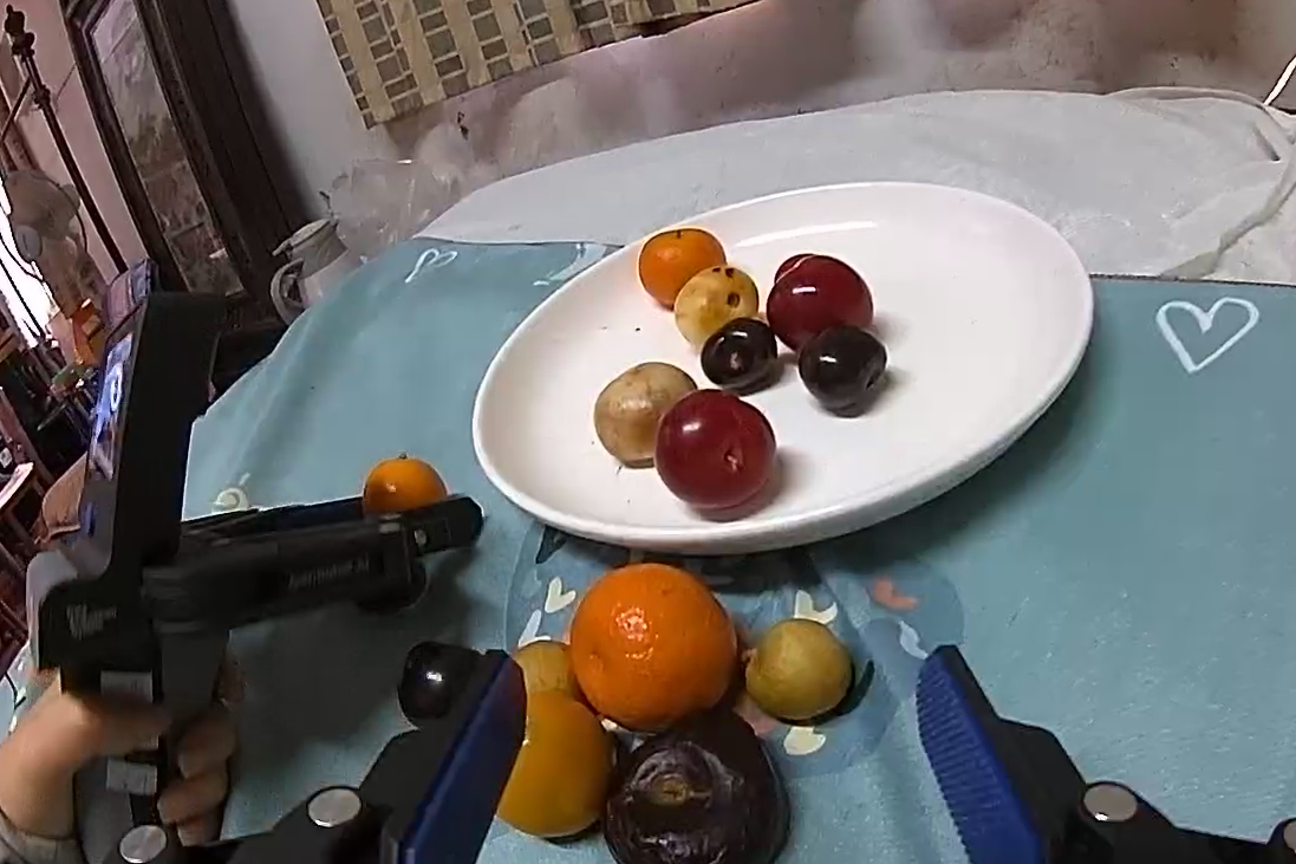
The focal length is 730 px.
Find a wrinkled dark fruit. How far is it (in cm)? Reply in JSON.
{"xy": [699, 799], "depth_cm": 15.4}
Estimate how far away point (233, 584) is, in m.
0.164
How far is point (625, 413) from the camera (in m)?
0.266
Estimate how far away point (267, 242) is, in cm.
131.9
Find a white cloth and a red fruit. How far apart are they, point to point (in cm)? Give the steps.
White cloth: at (1159, 180), depth ≈ 34.2 cm
Red fruit: at (712, 442), depth ≈ 22.4 cm
Difference in the image plane ≈ 30.1 cm
Depth difference = 34.2 - 22.4 = 11.8 cm
Distance = √(difference in the image plane² + depth difference²) = √(30.1² + 11.8²) = 32.3 cm
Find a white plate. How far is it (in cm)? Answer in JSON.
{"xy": [982, 298], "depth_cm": 28.9}
